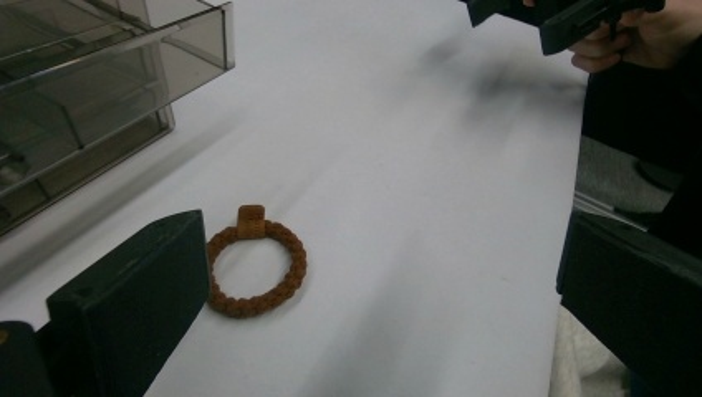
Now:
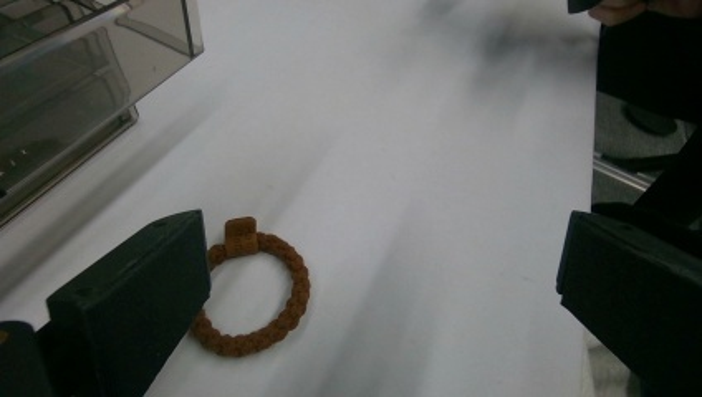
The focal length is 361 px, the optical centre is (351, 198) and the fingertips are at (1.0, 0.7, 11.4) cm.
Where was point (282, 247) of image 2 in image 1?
[285, 233]
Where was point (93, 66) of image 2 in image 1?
[145, 81]
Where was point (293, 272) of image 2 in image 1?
[293, 252]
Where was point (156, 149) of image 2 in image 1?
[186, 152]
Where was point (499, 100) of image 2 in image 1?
[489, 131]
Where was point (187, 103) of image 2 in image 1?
[216, 119]
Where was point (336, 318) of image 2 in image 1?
[329, 295]
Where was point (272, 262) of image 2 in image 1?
[276, 246]
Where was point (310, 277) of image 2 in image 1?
[307, 259]
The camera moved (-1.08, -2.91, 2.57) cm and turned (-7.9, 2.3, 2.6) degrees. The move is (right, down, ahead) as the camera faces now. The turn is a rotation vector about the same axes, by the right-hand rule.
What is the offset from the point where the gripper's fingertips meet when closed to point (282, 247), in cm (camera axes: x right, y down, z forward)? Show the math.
Same point in image 1: (285, 233)
Lens distortion: small
Corrected for the turn = (285, 233) rotated by (7.9, -2.3, -2.6) degrees = (271, 186)
Disparity in y = 186 - 247 = -61 px
Pixels from centre = 186 - 198 = -12 px
Depth = (focal length · move down - pixels from centre · move ahead) / disparity = (361 · (-2.91) - (-12) · 2.57) / (-61) = (-1050.51 - (-30.84)) / (-61) = -1019.67 / (-61) = 16.7 cm
Right of the camera = (x - centre x) · depth / focal length = (282 - 351) · 16.7 / 361 = -3.2 cm
Down from the camera = (y - centre y) · depth / focal length = (247 - 198) · 16.7 / 361 = 2.3 cm
Offset = (right, down, depth) - fingertips = (-3.2, 2.3, 16.7) - (1.0, 0.7, 11.4) = (-4.2, 1.6, 5.3) cm
If I closed now, would that point be between the fingertips? no
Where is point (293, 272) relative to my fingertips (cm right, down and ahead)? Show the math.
Same point in image 1: (293, 252)
Lens distortion: small
Corrected for the turn = (293, 252) rotated by (7.9, -2.3, -2.6) degrees = (280, 205)
Disparity in y = 205 - 272 = -67 px
Pixels from centre = 205 - 198 = 7 px
Depth = (focal length · move down - pixels from centre · move ahead) / disparity = (361 · (-2.91) - 7 · 2.57) / (-67) = (-1050.51 - 17.99) / (-67) = -1068.5 / (-67) = 15.9 cm
Right of the camera = (x - centre x) · depth / focal length = (293 - 351) · 15.9 / 361 = -2.6 cm
Down from the camera = (y - centre y) · depth / focal length = (272 - 198) · 15.9 / 361 = 3.3 cm
Offset = (right, down, depth) - fingertips = (-2.6, 3.3, 15.9) - (1.0, 0.7, 11.4) = (-3.6, 2.6, 4.5) cm
If I closed now, would that point be between the fingertips? no
